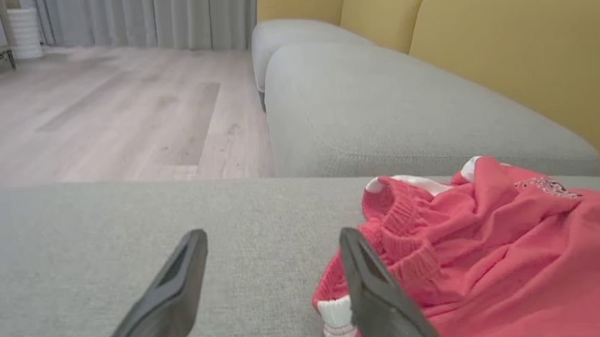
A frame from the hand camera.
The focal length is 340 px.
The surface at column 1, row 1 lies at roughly 2.1 m from the camera.
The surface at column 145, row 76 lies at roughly 2.2 m from the camera.
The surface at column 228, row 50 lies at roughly 3.3 m from the camera.
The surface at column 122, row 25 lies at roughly 3.2 m from the camera.
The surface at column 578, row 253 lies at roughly 0.2 m from the camera.
